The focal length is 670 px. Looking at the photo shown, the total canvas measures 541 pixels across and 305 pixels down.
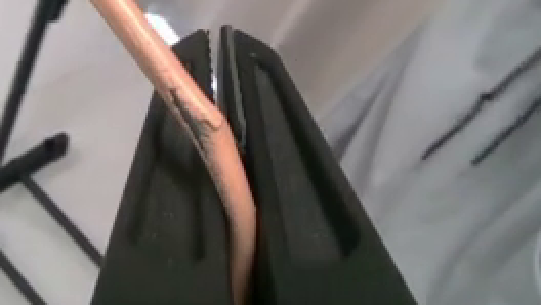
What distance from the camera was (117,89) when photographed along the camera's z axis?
58.28 inches

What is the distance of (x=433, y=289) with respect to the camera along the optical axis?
66.2 cm

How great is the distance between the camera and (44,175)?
1263 millimetres

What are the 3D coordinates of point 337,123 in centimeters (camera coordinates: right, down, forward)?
(8.1, -3.9, 85.8)

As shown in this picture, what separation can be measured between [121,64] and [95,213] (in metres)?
0.410

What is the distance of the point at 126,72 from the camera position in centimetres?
151.8

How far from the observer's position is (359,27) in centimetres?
137.5

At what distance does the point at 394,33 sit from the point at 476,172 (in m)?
0.749

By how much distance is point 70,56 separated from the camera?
4.811ft

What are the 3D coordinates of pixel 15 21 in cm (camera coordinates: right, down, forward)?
(-58.8, -30.1, 143.3)

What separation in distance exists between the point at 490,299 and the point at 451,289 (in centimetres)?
7.0

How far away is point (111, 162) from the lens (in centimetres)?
136.5

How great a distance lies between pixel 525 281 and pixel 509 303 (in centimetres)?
2.5

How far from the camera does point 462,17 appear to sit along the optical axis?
69.9 centimetres

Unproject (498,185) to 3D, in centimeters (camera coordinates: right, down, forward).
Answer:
(19.7, 2.6, 62.4)

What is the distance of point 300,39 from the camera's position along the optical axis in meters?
1.453
